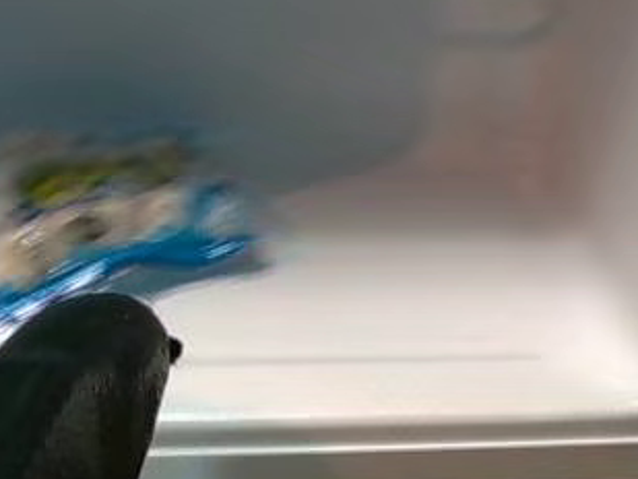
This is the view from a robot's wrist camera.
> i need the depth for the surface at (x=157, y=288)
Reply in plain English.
30.9cm.
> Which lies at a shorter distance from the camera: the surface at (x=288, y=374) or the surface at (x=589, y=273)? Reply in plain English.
The surface at (x=288, y=374).
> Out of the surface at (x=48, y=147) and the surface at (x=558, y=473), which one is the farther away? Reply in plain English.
Farther: the surface at (x=48, y=147)
